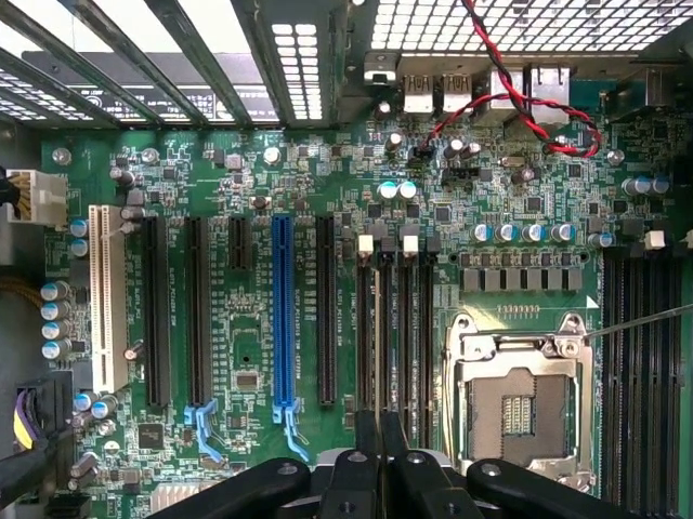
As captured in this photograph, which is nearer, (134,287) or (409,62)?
(409,62)

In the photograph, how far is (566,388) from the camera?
21.4 cm

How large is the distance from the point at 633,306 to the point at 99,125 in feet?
0.906

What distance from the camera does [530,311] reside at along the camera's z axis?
0.703 feet

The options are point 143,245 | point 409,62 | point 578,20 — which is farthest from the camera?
point 143,245

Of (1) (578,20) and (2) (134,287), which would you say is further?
(2) (134,287)

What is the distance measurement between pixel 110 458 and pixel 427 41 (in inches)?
9.43

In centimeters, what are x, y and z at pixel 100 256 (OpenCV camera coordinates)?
(-11.2, -0.3, 19.2)

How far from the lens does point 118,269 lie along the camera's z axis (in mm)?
199

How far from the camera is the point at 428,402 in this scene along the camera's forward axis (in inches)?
8.29

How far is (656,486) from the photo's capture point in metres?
0.216

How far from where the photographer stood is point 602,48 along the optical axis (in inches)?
6.69

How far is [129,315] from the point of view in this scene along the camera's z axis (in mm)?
206

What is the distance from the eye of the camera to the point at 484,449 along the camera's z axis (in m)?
0.213

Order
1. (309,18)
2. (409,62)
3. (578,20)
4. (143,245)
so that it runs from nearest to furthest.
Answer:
(309,18)
(578,20)
(409,62)
(143,245)

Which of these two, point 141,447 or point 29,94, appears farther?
point 141,447

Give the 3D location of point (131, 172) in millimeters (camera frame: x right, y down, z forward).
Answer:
(-104, -45, 205)

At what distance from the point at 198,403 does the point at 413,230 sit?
0.132 meters

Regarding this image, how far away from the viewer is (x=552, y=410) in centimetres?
21.4

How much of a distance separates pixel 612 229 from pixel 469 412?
118 millimetres

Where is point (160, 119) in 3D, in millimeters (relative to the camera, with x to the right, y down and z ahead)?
(-86, -67, 196)

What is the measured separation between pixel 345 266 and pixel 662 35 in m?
0.158
